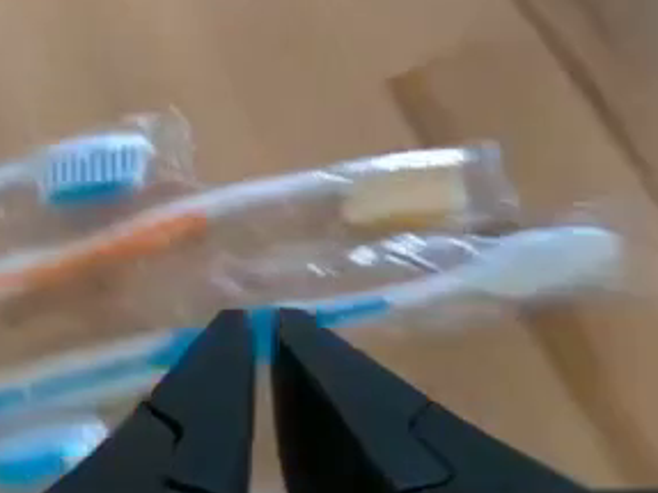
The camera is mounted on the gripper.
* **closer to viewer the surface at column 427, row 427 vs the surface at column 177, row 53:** The surface at column 427, row 427
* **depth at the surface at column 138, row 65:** 20 cm
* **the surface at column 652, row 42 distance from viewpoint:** 21 cm
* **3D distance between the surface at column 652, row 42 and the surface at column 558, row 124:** 3 cm
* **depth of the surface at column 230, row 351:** 9 cm
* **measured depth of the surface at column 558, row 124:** 20 cm
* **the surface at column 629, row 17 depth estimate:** 21 cm
